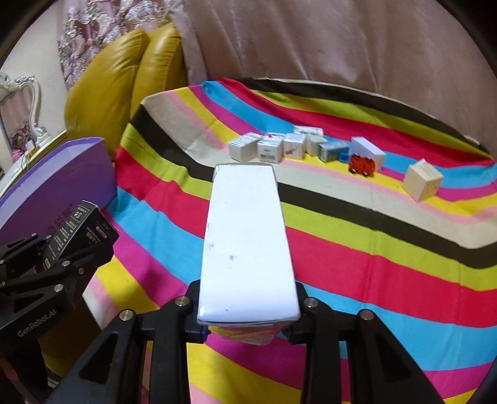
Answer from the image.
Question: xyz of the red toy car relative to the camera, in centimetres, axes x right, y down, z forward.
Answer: (21.4, -9.1, 30.8)

